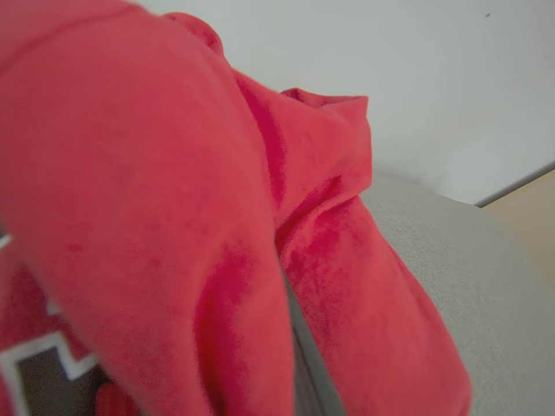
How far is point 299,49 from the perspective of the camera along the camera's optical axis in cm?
32.1

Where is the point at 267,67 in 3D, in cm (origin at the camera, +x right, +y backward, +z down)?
(-1.2, -32.7, -15.8)

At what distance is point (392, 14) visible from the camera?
0.317 m

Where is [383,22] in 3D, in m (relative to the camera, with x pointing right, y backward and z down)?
(0.112, -0.320, -0.198)

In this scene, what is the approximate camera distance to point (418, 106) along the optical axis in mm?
452

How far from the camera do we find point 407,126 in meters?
0.482

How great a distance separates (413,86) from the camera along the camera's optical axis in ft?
1.344

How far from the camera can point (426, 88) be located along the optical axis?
0.425m

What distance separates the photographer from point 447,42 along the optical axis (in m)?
0.363

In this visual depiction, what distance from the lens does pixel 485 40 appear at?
0.381 metres

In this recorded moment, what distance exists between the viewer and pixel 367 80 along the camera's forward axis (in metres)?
0.379

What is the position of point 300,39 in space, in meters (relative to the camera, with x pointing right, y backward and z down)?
(0.023, -0.311, -0.178)

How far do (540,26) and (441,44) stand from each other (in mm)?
159

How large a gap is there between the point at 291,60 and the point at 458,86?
279 millimetres

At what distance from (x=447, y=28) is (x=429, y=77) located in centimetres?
6.5
